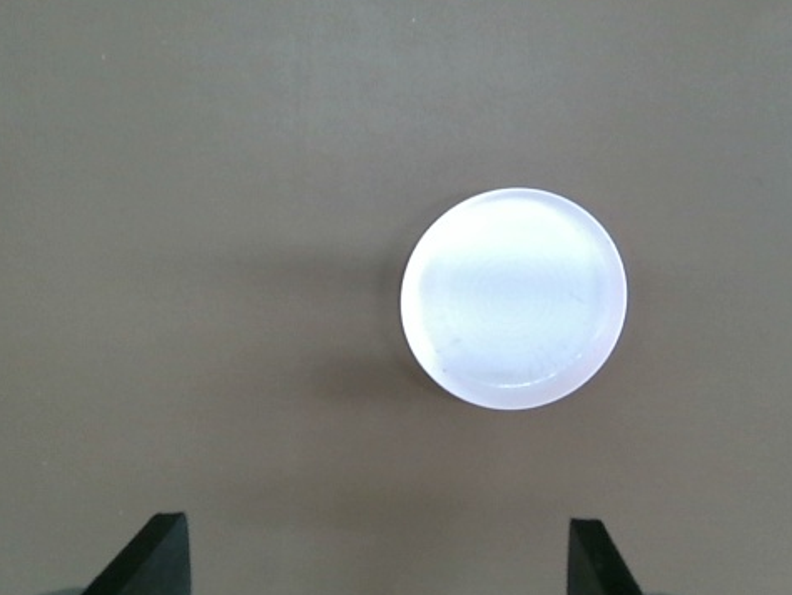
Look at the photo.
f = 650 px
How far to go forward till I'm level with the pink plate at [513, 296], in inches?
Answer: 15.1 inches.
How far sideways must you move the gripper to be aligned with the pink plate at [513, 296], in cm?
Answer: Right 8.7 centimeters.
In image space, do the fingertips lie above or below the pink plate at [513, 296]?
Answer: Below.
